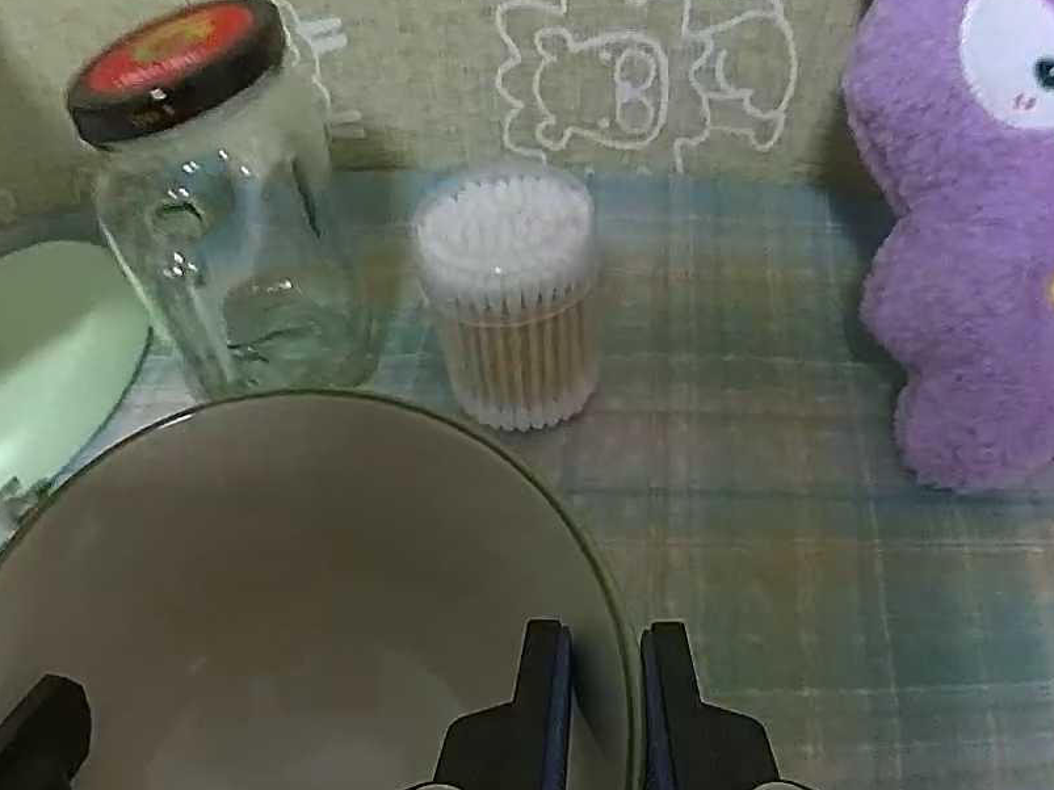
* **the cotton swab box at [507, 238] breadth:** 4.8 cm
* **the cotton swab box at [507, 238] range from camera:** 23.2 cm
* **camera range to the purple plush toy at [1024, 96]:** 20.0 cm
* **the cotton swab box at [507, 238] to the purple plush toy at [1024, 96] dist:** 16.2 cm
